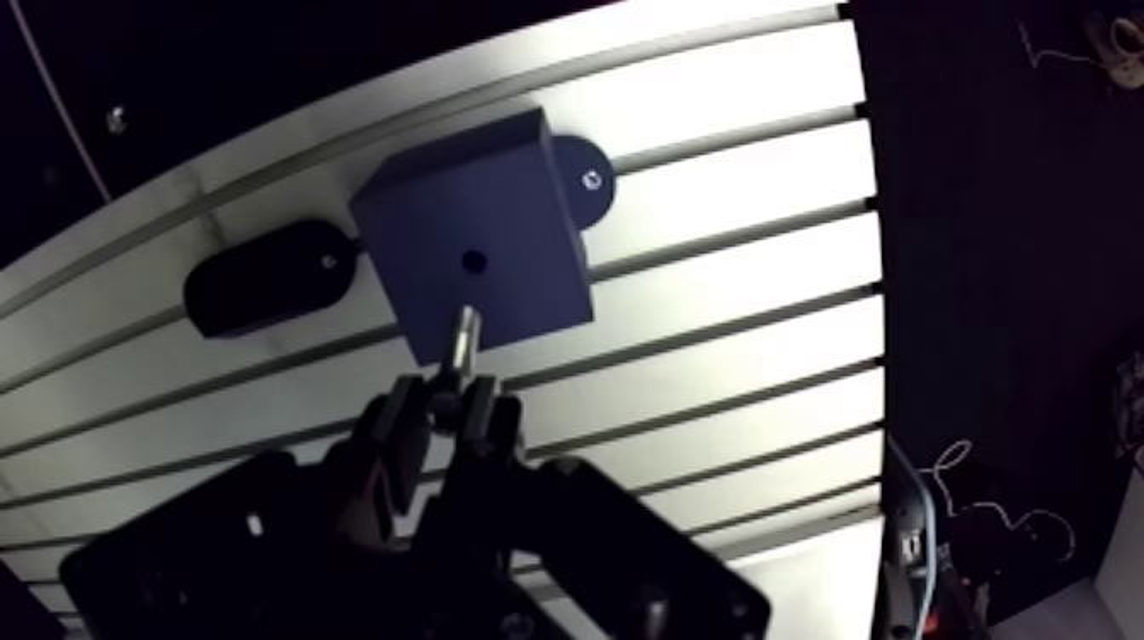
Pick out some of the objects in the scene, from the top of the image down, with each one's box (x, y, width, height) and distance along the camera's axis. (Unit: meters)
1. dark blue square block: [351, 111, 241, 253]; 0.232 m
2. black oval plastic part: [184, 220, 174, 117]; 0.301 m
3. white cable: [918, 439, 158, 123]; 1.691 m

